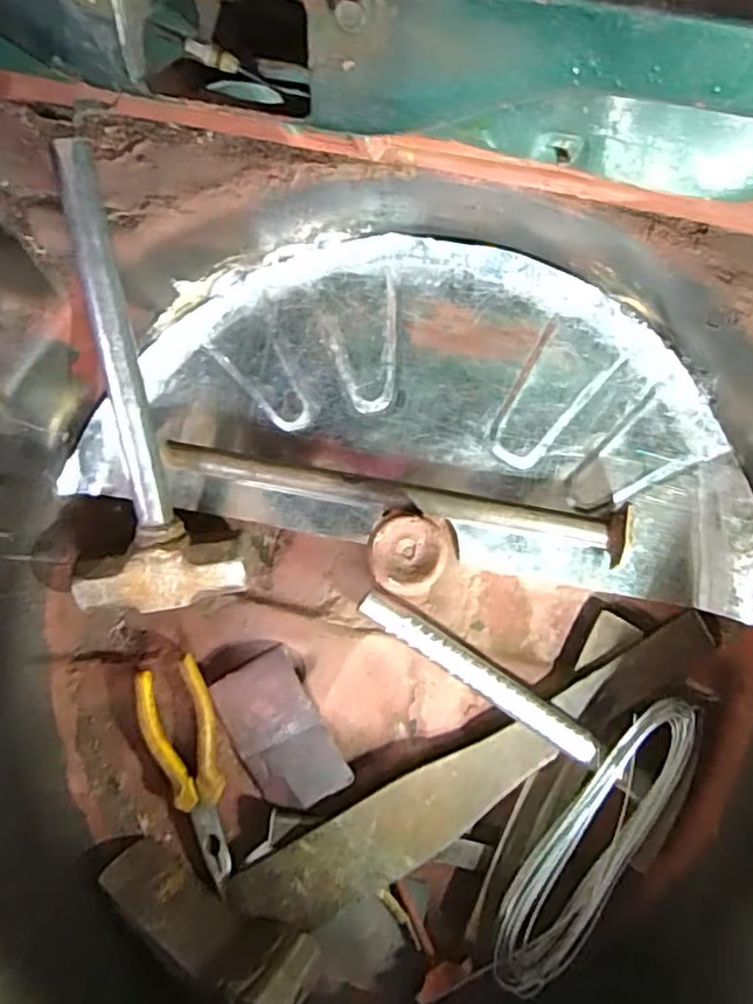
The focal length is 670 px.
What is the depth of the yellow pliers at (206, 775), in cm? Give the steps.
Edges: (151, 670), (219, 890)
Physical size across the line of sight ≈ 17.1 cm
Apparent size = √((219 − 151)² + (890 − 670)²) = 230 px
Depth = focal length × physical size ÷ apparent size = 670 × 17.1 ÷ 230 = 49.8 cm
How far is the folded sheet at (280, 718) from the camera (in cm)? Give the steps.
Edges: (233, 648), (315, 806)
Physical size across the line of sight ≈ 13.4 cm
Apparent size = √((315 − 233)² + (806 − 648)²) = 178 px
Depth = focal length × physical size ÷ apparent size = 670 × 13.4 ÷ 178 = 50.4 cm
